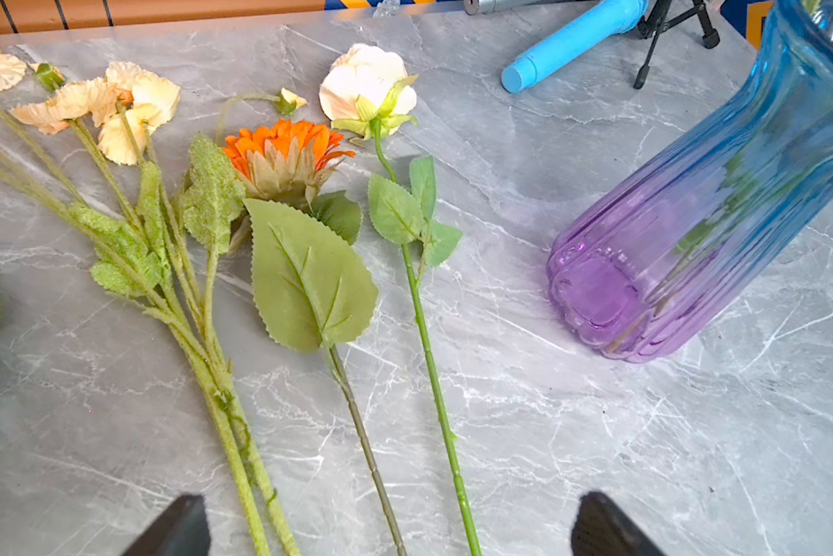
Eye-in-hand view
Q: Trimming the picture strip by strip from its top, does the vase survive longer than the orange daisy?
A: Yes
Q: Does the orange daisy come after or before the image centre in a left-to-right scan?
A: Before
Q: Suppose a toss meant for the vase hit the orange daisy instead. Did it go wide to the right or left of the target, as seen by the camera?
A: Left
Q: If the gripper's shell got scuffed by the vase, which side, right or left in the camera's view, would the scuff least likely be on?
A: Left
